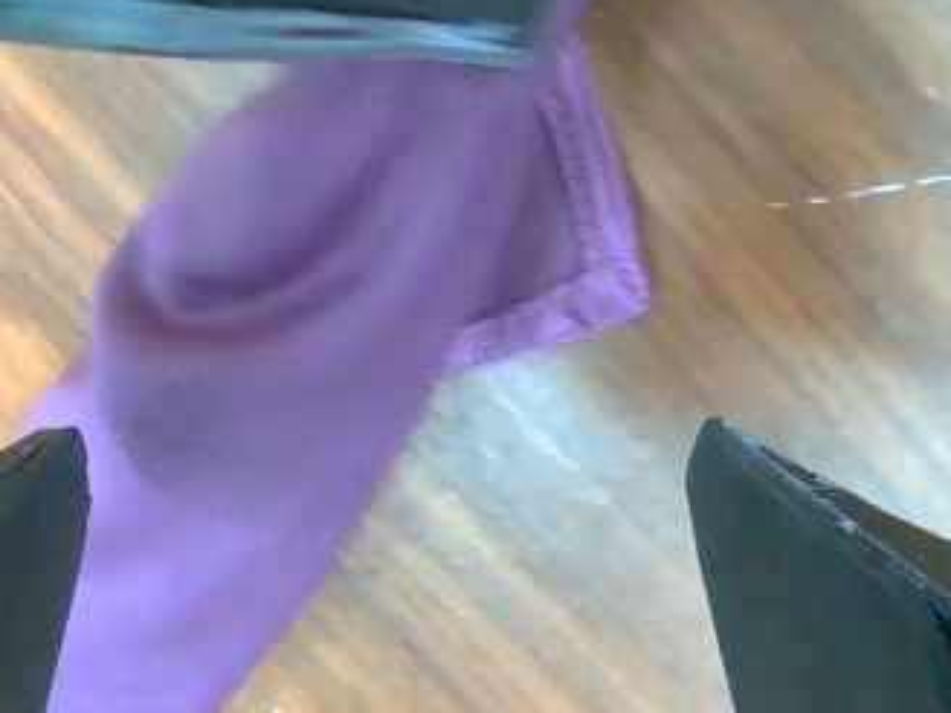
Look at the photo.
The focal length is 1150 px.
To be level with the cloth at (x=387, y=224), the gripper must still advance 3.4 cm.
